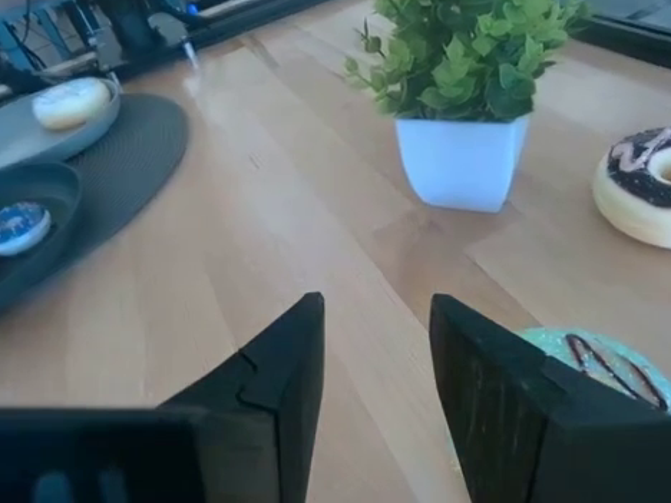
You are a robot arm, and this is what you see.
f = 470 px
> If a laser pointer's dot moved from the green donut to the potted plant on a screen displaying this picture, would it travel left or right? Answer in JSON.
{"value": "left"}
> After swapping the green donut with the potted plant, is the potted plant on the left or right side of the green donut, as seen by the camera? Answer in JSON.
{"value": "right"}
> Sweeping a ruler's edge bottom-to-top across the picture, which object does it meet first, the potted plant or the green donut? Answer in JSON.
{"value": "the green donut"}
